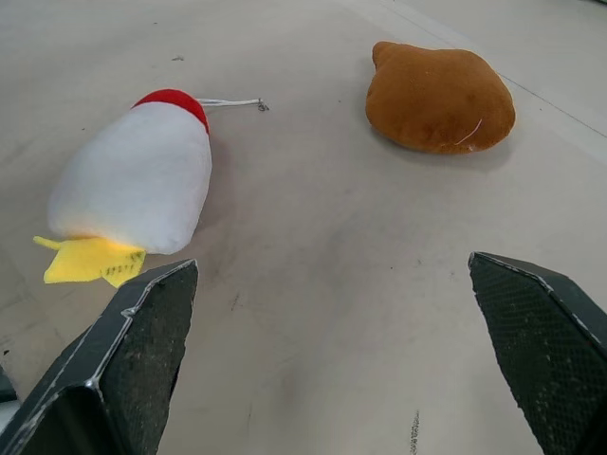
What's the depth of point (x=483, y=207) in this frame? [cm] Around 20.6 centimeters
Can you tell how far point (x=420, y=269) is from the camera? [cm] Around 18.5 centimeters
Point (x=578, y=249) vs point (x=104, y=179): is the first one nearer the camera? (Y/N) N
From the camera, how far is point (x=352, y=432)? [cm] Around 14.3 centimeters
For this image, determine the depth of point (x=131, y=325). [cm] Around 6.6 centimeters
Does point (x=83, y=81) sit beyond the 10 centimeters mark from the camera? (Y/N) Y
